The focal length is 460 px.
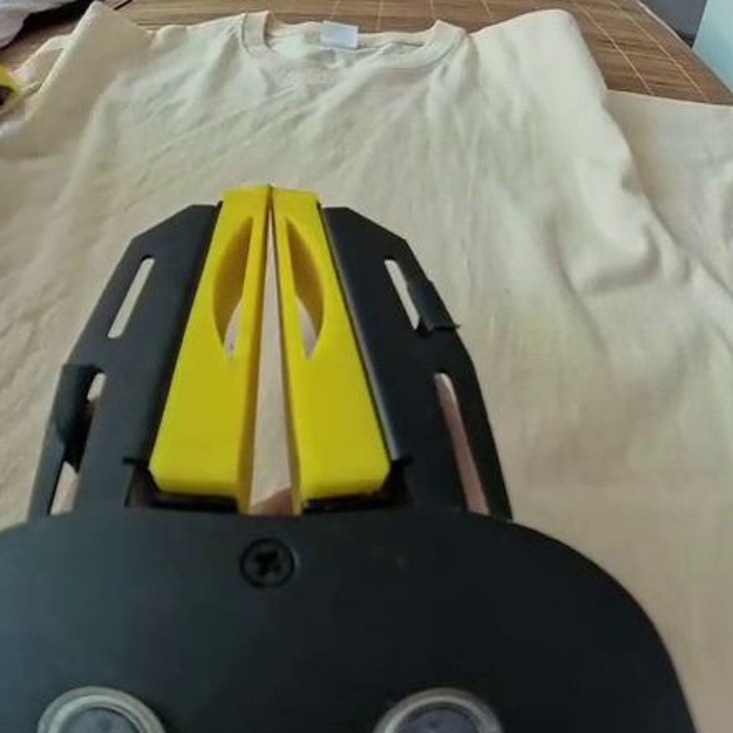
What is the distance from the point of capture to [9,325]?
0.638ft

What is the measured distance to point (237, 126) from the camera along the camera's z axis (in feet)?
0.94

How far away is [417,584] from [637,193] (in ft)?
0.94

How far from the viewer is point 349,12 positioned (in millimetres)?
415

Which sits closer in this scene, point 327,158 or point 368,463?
point 368,463

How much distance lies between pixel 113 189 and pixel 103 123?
0.09 meters

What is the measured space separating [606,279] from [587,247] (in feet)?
0.08

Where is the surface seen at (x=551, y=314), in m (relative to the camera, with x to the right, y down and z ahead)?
(0.091, -0.021, 0.222)

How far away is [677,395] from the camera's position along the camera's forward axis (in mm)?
200

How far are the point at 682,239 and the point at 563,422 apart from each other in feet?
0.52

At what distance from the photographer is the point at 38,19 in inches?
16.05

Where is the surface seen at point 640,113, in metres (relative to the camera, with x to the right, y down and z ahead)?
(0.243, -0.187, 0.317)

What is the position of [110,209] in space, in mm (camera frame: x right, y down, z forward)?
(-156, -89, 240)

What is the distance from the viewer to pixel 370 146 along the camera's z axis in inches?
11.12

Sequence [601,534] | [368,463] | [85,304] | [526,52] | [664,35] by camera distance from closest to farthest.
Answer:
[368,463], [601,534], [85,304], [526,52], [664,35]

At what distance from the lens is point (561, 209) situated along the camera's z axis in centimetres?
26.0

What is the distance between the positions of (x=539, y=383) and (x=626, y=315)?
0.07 meters

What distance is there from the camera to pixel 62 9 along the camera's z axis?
41.8cm

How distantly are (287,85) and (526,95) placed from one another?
0.20 m

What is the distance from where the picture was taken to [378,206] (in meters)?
0.25

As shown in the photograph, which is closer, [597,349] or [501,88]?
[597,349]

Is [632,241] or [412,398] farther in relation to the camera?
[632,241]

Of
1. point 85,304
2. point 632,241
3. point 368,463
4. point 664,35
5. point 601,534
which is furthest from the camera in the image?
point 664,35
